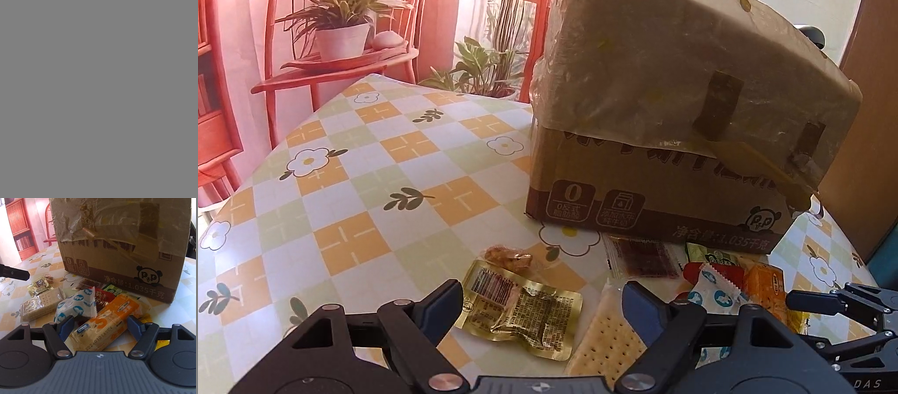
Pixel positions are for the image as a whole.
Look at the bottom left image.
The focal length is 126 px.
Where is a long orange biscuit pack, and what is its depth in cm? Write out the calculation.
Location: (107, 323)
Edge pixels: (97, 314), (116, 338)
Span in the image = √((116 - 97)² + (338 - 314)²) = 31 px
Real span ≈ 4.3 cm
Distance = focal length · real span / span in the image = 126 · 4.3 / 31 = 17.5 cm
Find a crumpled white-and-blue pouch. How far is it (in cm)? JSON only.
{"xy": [75, 308], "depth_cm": 17.6}
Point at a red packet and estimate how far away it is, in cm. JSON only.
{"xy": [102, 298], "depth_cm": 20.9}
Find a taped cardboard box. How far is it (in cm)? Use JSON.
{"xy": [122, 231], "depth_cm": 18.2}
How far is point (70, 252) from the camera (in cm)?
29.5
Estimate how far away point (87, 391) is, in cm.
3.3
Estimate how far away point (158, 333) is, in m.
0.080
